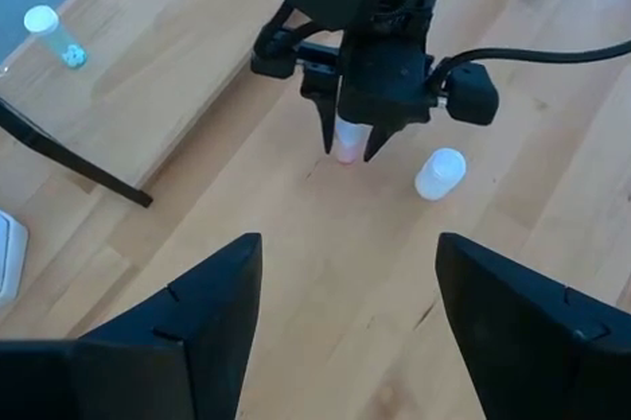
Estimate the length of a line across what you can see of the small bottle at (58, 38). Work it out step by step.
Real span ≈ 6.4 cm
Edge pixels: (29, 9), (82, 62)
Apparent span = √((82 - 29)² + (62 - 9)²) = 75 px
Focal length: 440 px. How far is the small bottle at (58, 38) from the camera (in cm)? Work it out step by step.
Distance = focal length · real span / apparent span = 440 · 6.4 / 75 = 37.5 cm
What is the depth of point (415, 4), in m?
0.278
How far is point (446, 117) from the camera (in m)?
0.453
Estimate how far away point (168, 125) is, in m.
0.408
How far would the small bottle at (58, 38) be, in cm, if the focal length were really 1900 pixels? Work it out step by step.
Distance = focal length · real span / apparent span = 1900 · 6.4 / 75 = 162.1 cm
